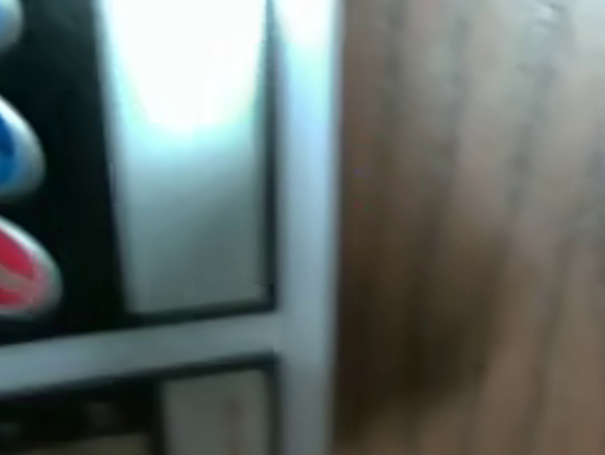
* **measured depth of the white rectangular digital scale at 182,54:** 82 mm
* **pixel 237,81 depth:** 85 mm
* **pixel 518,167 depth (from camera):** 111 mm
* **depth reading for pixel 420,169:** 109 mm
* **the white rectangular digital scale at 182,54 to pixel 528,8 straight line:** 46 mm
